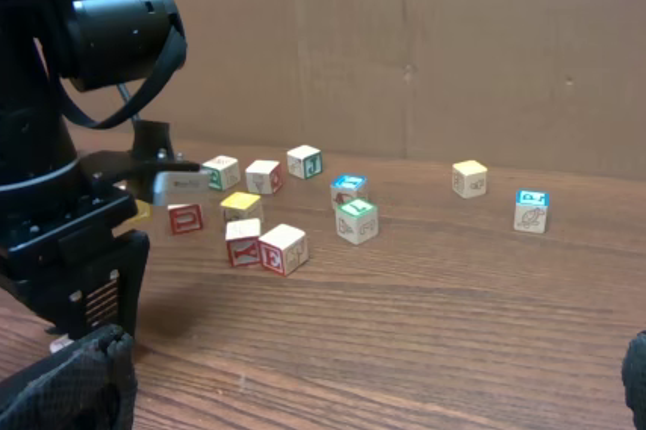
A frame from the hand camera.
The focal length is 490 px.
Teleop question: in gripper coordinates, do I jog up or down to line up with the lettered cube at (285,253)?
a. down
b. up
a
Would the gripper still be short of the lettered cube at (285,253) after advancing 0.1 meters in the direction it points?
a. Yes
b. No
a
